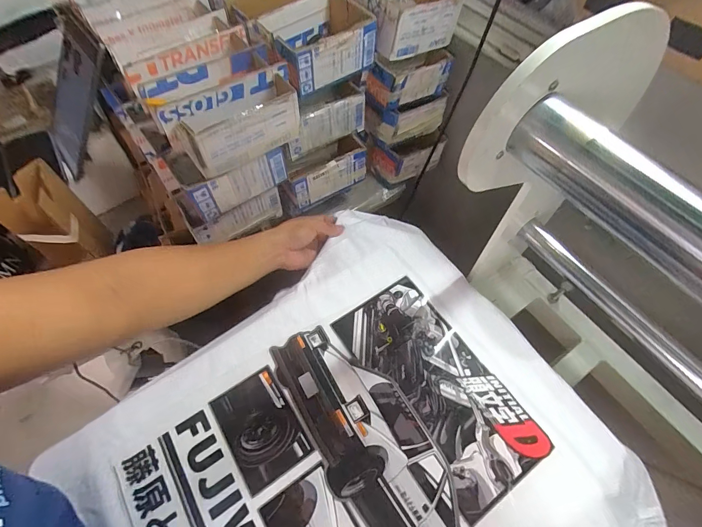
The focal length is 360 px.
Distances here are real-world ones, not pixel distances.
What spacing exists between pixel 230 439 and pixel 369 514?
183 mm

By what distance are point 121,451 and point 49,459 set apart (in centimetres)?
8.3

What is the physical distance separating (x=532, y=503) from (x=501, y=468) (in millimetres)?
44

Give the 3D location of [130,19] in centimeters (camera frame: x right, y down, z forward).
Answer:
(-34.6, -38.3, 56.3)

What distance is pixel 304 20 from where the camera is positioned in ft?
2.012

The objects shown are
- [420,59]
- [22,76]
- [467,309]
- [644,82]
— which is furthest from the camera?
[22,76]

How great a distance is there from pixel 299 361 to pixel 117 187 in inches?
23.53

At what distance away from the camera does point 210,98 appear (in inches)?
18.78

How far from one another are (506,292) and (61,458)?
70.8 centimetres

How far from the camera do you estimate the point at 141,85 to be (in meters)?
0.477

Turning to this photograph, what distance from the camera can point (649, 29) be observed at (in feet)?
0.921

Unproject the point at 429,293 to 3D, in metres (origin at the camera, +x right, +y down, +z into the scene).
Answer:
(0.119, 0.045, 0.542)

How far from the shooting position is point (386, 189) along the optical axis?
32.21 inches

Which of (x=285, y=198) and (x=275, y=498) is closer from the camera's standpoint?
(x=275, y=498)

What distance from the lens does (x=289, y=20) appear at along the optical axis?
59.4cm

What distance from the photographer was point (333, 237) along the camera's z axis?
608mm

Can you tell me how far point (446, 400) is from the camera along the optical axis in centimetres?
45.9

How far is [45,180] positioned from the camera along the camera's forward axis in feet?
1.882

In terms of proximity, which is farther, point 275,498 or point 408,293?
point 408,293

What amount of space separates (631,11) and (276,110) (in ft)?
1.221

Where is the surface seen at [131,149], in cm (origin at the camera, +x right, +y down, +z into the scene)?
(-44.5, -23.1, 72.7)

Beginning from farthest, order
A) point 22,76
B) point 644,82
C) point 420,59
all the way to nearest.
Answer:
point 22,76 > point 420,59 > point 644,82

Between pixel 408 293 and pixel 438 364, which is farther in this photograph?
pixel 408 293
